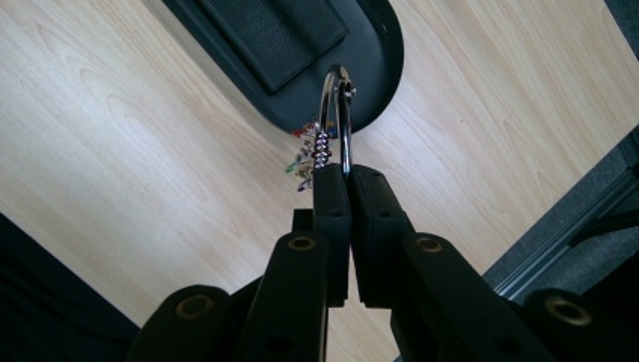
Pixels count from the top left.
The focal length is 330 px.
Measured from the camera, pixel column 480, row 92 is 35.3 centimeters away.
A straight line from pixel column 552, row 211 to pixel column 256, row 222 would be 125.8 centimeters long.
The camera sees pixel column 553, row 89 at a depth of 36.7 centimeters.
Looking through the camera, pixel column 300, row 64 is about 30.3 centimeters away.
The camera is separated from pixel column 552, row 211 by 118.9 centimeters.
